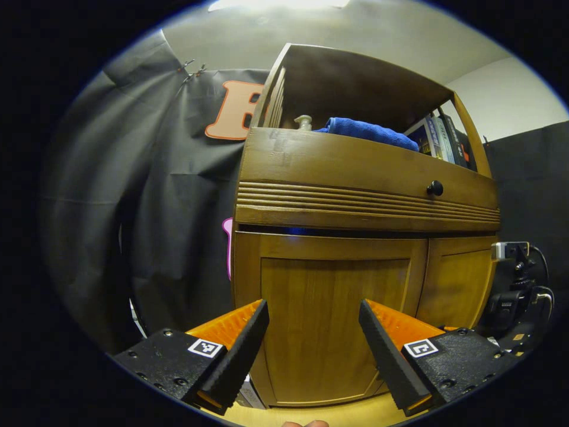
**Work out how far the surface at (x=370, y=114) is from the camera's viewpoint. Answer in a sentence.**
In camera coordinates, the surface at (x=370, y=114) has a depth of 57.9 cm.

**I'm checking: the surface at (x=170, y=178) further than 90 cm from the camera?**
No

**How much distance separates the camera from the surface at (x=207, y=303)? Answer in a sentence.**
The surface at (x=207, y=303) lies at roughly 51.7 cm from the camera.

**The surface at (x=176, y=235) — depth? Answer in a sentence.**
Relative to the camera, the surface at (x=176, y=235) sits at a depth of 48.9 cm.

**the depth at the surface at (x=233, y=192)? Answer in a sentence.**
The surface at (x=233, y=192) appears at a camera distance of 57.9 cm.

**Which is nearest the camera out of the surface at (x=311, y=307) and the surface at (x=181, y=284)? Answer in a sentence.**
Of the surface at (x=311, y=307) and the surface at (x=181, y=284), nearest the camera position is the surface at (x=311, y=307).

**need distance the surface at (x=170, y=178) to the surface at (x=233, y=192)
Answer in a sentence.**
The surface at (x=170, y=178) and the surface at (x=233, y=192) sit about 21.2 cm from each other.

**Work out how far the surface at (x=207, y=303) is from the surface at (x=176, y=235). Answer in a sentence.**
The real-world distance between the surface at (x=207, y=303) and the surface at (x=176, y=235) is approximately 26.1 cm.

